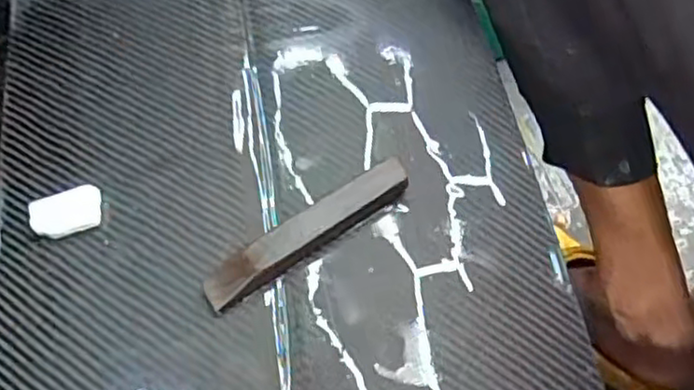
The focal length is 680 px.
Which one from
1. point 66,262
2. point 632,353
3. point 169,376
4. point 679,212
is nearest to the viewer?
point 169,376

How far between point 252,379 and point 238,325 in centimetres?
3.2

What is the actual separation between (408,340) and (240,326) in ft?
0.320

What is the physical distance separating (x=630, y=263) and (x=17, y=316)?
465mm

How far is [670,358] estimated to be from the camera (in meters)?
0.582

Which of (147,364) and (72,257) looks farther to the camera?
(72,257)

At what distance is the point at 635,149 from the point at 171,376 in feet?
1.249

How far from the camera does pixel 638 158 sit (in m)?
0.536

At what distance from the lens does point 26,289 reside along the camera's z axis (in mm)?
435

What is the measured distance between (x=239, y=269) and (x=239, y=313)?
0.027 meters

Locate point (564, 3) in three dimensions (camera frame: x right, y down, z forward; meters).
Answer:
(0.151, -0.133, 0.475)

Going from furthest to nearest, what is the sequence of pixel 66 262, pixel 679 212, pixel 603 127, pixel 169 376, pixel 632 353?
pixel 679 212 → pixel 632 353 → pixel 603 127 → pixel 66 262 → pixel 169 376

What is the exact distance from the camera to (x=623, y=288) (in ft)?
1.895

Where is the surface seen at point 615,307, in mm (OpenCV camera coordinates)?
(228, 96, 583)

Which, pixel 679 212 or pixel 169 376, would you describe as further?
pixel 679 212

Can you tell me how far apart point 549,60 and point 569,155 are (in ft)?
0.272

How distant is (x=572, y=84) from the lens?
0.518m

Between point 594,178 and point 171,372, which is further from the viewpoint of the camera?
point 594,178

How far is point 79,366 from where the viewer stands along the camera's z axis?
15.73 inches

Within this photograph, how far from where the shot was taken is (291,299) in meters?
0.403

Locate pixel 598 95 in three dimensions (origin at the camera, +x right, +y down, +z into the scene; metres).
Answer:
(0.190, -0.075, 0.516)

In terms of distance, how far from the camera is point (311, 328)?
396mm

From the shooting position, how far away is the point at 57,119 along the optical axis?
536mm
